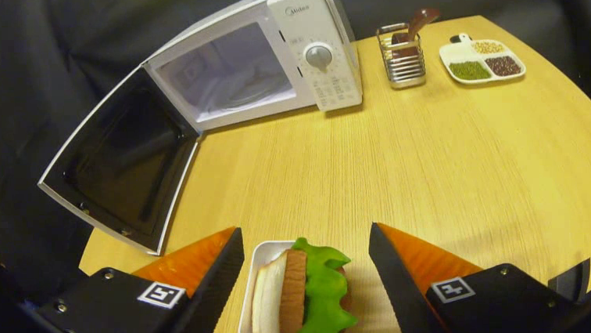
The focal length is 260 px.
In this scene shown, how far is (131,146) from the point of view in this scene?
1.200 feet

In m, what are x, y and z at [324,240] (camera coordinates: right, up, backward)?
(0.034, -0.104, -0.294)

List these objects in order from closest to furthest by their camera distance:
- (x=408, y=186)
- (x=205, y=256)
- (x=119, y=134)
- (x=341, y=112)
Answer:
(x=205, y=256)
(x=408, y=186)
(x=119, y=134)
(x=341, y=112)

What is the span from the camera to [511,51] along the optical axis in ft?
1.052

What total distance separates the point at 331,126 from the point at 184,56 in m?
0.327

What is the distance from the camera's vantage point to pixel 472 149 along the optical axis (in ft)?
0.924

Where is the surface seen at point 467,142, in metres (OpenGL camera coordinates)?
(0.241, 0.027, -0.290)

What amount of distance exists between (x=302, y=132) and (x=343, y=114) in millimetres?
83

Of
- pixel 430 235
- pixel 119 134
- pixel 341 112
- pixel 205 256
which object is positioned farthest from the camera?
pixel 341 112

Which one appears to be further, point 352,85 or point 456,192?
point 352,85

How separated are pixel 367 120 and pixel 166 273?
1.265 ft

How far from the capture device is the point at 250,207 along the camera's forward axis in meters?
0.373

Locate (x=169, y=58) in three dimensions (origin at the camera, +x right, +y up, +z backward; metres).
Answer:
(-0.242, 0.219, -0.386)

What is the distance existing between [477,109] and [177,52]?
53.4cm

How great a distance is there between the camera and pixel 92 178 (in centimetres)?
27.9

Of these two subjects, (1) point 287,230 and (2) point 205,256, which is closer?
(2) point 205,256

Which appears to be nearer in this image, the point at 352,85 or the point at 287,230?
the point at 287,230

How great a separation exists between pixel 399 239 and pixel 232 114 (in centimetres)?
45.0

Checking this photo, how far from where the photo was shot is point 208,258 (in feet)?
0.381

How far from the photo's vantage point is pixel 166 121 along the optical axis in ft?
1.506

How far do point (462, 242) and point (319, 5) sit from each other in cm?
38.4

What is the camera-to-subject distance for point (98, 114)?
298 mm

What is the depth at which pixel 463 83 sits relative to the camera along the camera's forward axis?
360mm
